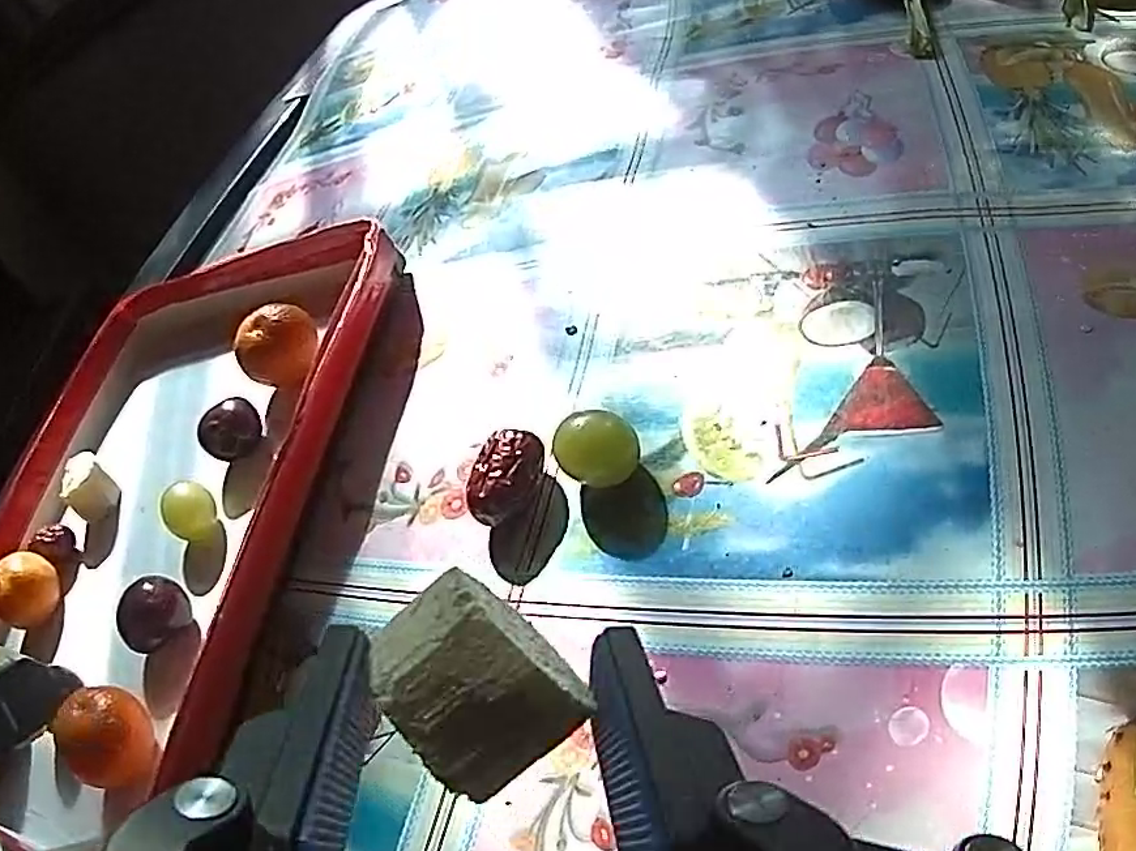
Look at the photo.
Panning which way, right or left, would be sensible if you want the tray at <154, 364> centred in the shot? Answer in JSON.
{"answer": "left"}
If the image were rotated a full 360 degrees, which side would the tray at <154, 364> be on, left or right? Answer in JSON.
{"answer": "left"}
